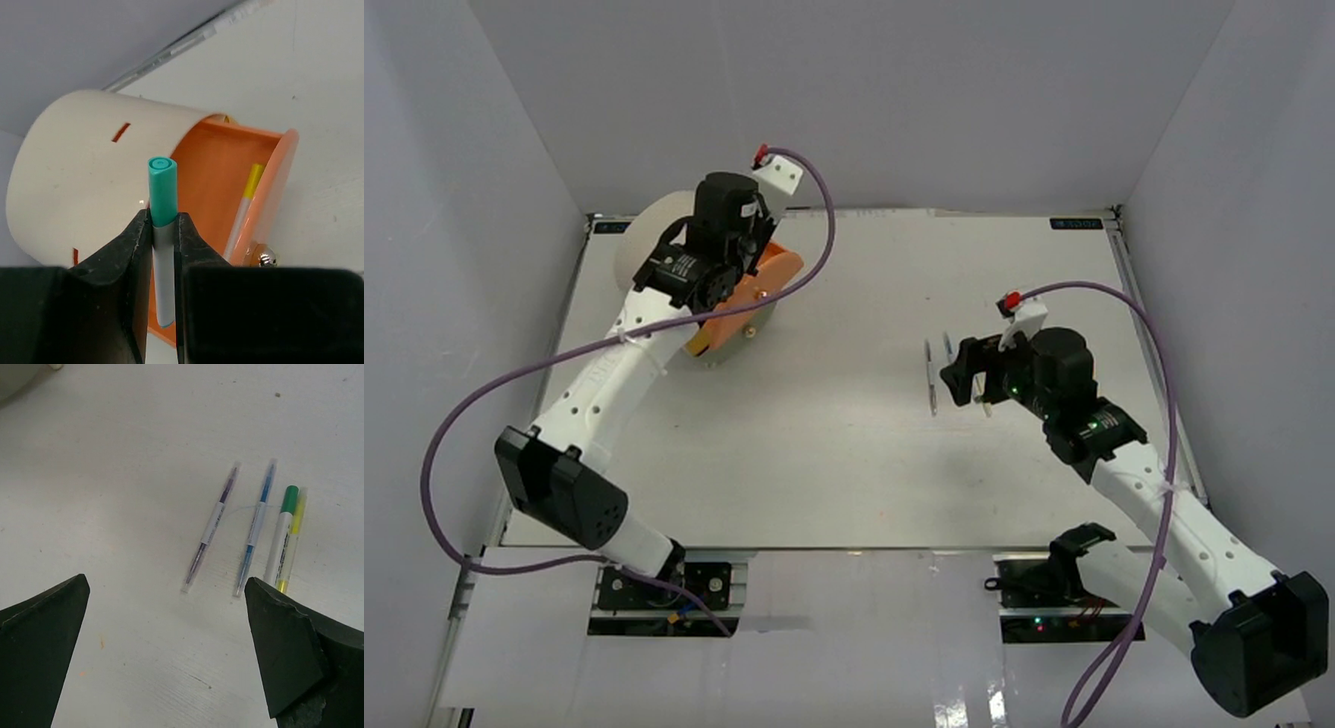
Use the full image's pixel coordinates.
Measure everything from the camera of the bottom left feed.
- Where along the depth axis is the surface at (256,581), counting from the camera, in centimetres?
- 13.8 cm
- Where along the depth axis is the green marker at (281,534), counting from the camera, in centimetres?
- 29.9 cm
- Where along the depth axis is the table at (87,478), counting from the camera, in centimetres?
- 36.9 cm
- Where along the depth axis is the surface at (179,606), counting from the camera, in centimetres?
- 30.8 cm
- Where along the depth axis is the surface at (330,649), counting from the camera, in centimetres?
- 6.9 cm
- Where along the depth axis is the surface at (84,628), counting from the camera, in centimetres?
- 32.2 cm
